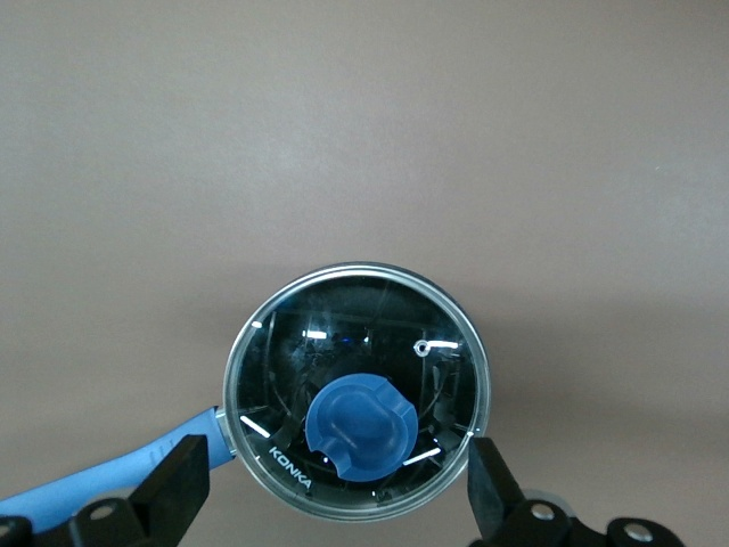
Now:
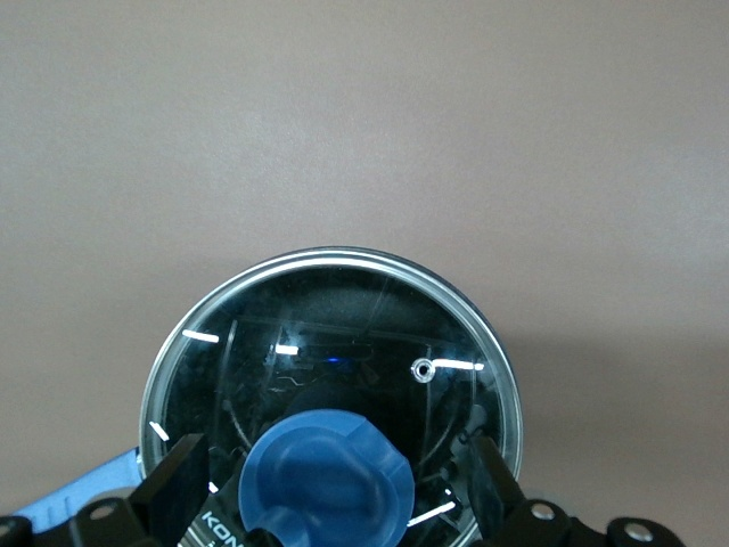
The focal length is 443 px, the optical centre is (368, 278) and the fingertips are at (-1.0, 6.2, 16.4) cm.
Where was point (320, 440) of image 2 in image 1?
[356, 393]
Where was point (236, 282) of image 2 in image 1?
[289, 288]
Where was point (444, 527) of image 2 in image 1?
[432, 465]
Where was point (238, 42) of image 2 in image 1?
[272, 94]
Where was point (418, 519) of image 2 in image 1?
[414, 459]
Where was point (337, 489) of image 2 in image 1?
[367, 425]
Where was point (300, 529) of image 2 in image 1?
[344, 451]
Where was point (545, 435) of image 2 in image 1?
[510, 400]
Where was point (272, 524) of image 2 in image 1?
[326, 449]
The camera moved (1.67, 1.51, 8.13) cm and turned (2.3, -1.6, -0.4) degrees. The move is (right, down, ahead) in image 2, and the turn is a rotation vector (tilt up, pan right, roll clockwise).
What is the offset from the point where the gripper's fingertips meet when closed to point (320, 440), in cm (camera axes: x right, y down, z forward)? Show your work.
Match in image 1: (356, 393)
Lens distortion: small
Without the rotation = (356, 393) rotated by (-2.3, 1.6, 0.4) degrees = (367, 412)
Disparity in x = 367 - 320 = 47 px
Pixels from centre = 367 - 368 = -1 px
Depth = (focal length * move right - pixels from centre * move ahead) / disparity = (443 * 1.67 - (-1) * 8.13) / 47 = (739.81 - (-8.13)) / 47 = 747.94 / 47 = 15.9 cm
Right of the camera = (x - centre x) * depth / focal length = (320 - 368) * 15.9 / 443 = -1.7 cm
Down from the camera = (y - centre y) * depth / focal length = (440 - 278) * 15.9 / 443 = 5.8 cm
From the fingertips = (right, down, depth) - fingertips = (-1.7, 5.8, 15.9) - (-1.0, 6.2, 16.4) = (-0.7, -0.4, -0.5) cm
Between the fingers? yes
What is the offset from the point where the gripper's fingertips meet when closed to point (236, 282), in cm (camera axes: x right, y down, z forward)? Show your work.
Match in image 1: (289, 288)
Lens distortion: small
Without the rotation = (289, 288) rotated by (-2.3, 1.6, 0.4) degrees = (301, 305)
Disparity in x = 301 - 236 = 65 px
Pixels from centre = 301 - 368 = -67 px
Depth = (focal length * move right - pixels from centre * move ahead) / disparity = (443 * 1.67 - (-67) * 8.13) / 65 = (739.81 - (-544.71)) / 65 = 1284.52 / 65 = 19.8 cm
Right of the camera = (x - centre x) * depth / focal length = (236 - 368) * 19.8 / 443 = -5.9 cm
Down from the camera = (y - centre y) * depth / focal length = (282 - 278) * 19.8 / 443 = 0.2 cm
From the fingertips = (right, down, depth) - fingertips = (-5.9, 0.2, 19.8) - (-1.0, 6.2, 16.4) = (-4.9, -6.0, 3.4) cm
Between the fingers? no
